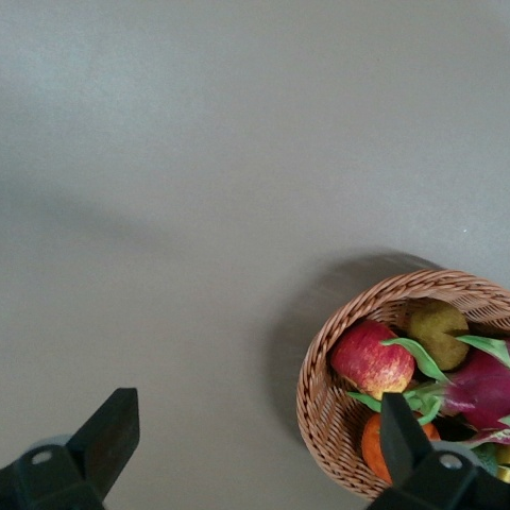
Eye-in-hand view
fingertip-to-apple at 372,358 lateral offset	8.4 cm to the right
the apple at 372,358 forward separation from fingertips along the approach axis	18.5 cm
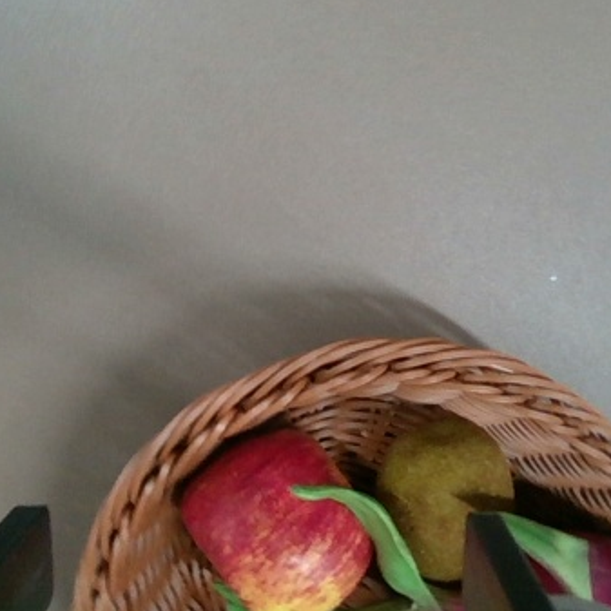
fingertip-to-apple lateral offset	0.1 cm to the right
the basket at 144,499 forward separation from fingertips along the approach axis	9.0 cm
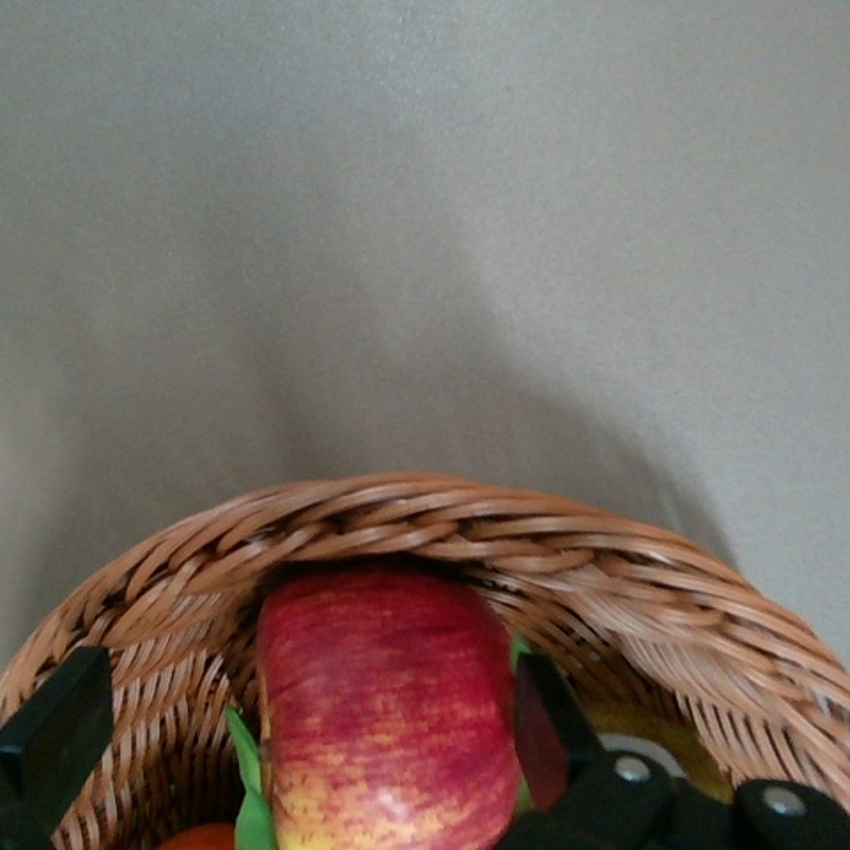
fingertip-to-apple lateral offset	1.6 cm to the right
